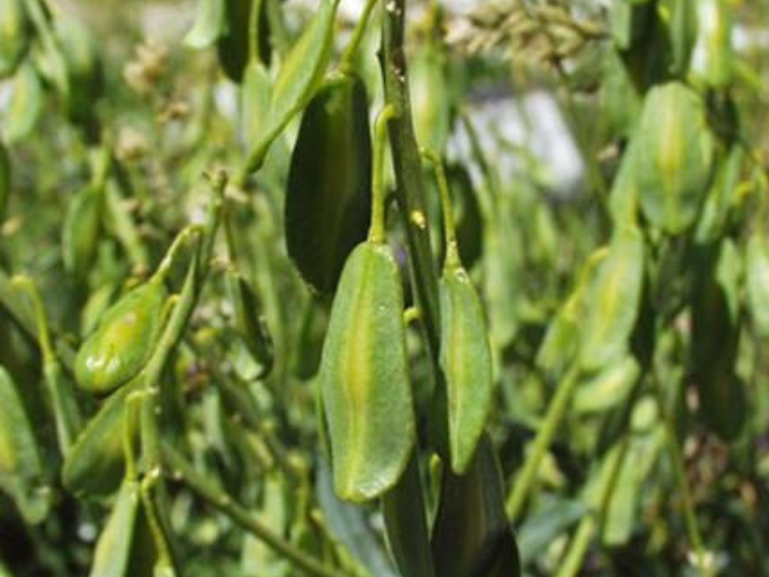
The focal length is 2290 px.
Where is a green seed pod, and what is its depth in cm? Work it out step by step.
Pixel: (368, 377)
Endpoints: (366, 500), (368, 242)
Size in pixels = √((368 - 366)² + (500 - 242)²) = 258 px
Actual size ≈ 2.2 cm
Distance = focal length · actual size / size in pixels = 2290 · 2.2 / 258 = 19.5 cm
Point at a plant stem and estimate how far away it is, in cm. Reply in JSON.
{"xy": [404, 123], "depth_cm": 19.9}
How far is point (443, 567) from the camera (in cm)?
21.4
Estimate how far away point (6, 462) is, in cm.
24.0
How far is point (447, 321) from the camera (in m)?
0.204
